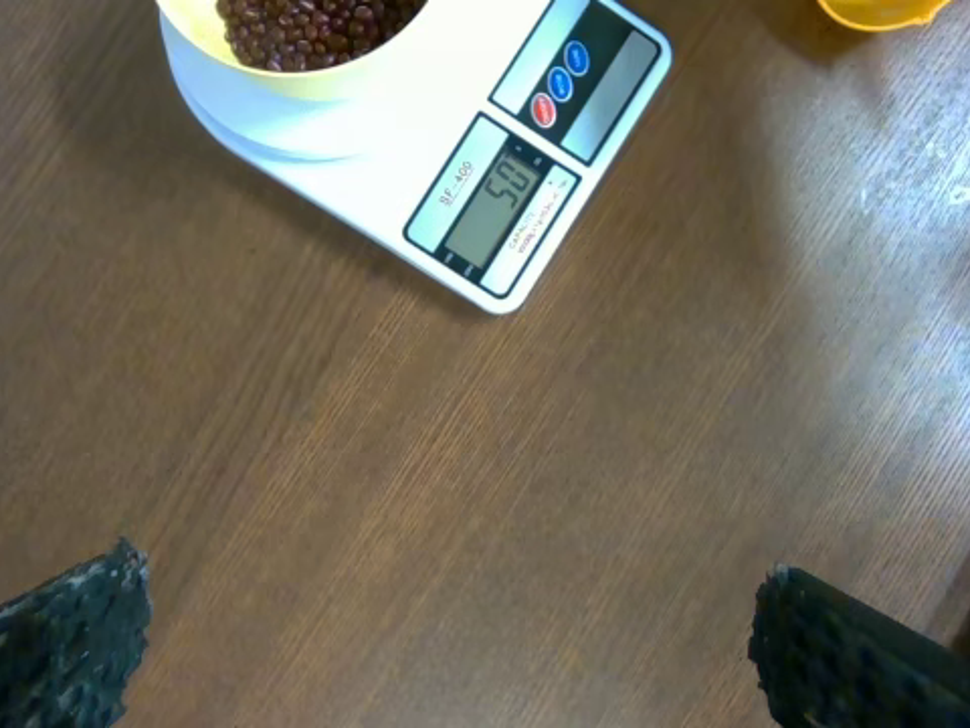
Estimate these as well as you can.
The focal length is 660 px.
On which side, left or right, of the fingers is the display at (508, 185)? right
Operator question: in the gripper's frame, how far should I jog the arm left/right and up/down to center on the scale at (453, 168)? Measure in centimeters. 0.3 left and 2.2 up
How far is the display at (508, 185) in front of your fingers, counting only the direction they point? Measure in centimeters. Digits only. 23.1
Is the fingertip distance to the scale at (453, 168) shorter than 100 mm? No.
